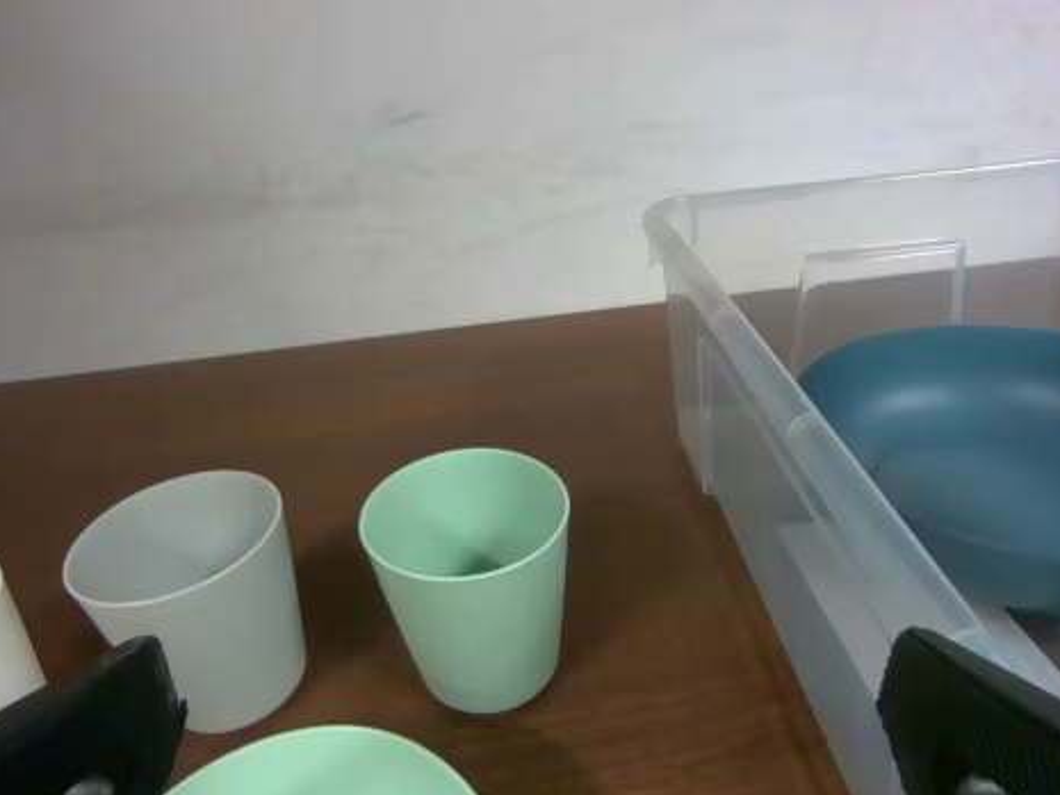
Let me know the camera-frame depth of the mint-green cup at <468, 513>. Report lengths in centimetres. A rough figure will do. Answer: 31 cm
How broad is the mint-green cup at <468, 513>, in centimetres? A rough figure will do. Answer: 6 cm
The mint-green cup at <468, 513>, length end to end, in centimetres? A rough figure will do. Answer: 10 cm
